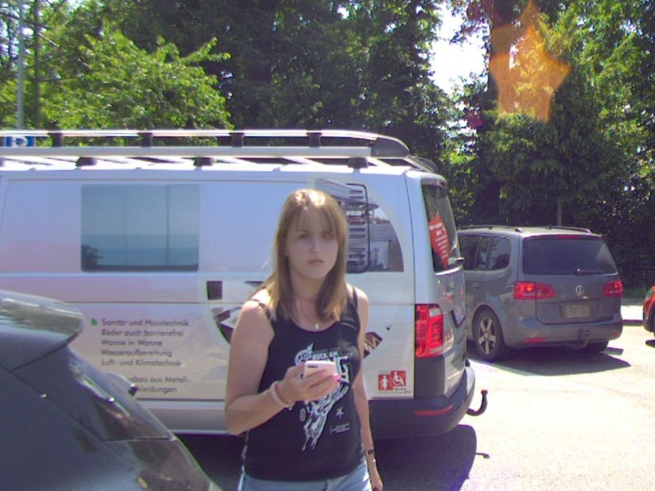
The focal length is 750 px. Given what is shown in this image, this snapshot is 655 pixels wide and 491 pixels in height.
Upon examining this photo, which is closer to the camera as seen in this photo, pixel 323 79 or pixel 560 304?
pixel 560 304

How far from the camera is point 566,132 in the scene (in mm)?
17664

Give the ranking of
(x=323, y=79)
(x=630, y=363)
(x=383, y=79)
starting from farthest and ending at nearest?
(x=323, y=79), (x=383, y=79), (x=630, y=363)

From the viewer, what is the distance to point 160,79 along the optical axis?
1926cm

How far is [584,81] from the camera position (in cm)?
1761

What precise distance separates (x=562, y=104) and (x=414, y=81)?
11.4m

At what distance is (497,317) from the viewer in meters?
8.77

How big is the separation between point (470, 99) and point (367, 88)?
4399 mm

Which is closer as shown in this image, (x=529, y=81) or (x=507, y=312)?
(x=507, y=312)

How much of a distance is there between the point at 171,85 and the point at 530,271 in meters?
12.6

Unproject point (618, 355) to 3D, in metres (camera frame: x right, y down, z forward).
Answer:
(3.63, 1.33, 8.92)

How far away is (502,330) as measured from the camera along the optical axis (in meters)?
8.71

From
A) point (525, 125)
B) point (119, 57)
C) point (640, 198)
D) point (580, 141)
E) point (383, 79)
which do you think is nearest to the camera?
point (580, 141)

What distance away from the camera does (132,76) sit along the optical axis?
64.3 ft

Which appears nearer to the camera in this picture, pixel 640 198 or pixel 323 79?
pixel 640 198

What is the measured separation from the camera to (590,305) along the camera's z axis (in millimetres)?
8616

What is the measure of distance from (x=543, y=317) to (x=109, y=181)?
5.22 metres

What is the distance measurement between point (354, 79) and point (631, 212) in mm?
11482

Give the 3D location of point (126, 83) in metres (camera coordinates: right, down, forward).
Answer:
(-4.73, -3.81, 19.61)

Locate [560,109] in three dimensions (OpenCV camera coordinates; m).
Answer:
(5.75, -3.24, 17.79)

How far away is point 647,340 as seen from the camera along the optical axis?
10.3m

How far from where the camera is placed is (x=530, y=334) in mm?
8360

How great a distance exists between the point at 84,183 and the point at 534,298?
518cm
